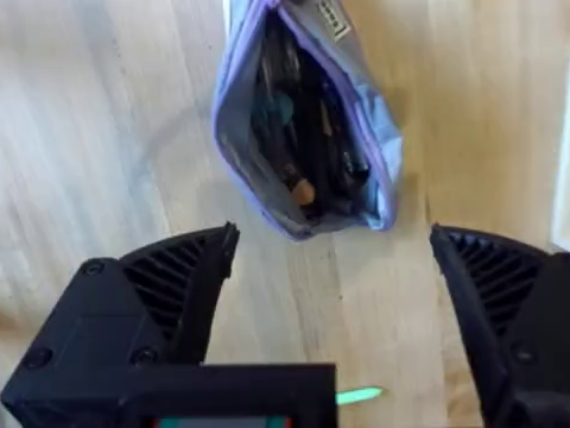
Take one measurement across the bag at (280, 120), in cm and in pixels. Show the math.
True size ≈ 11.2 cm
Opposite edges: (213, 120), (392, 120)
Size in the image = 392 − 213 = 179 px
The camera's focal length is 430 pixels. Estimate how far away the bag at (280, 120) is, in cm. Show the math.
Distance from the camera = focal length × true size / size in the image = 430 × 11.2 / 179 = 26.9 cm
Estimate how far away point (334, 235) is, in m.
0.40
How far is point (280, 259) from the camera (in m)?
0.40
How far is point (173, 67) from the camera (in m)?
0.34
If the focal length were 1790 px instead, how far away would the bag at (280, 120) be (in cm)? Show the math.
Distance from the camera = focal length × true size / size in the image = 1790 × 11.2 / 179 = 112.0 cm
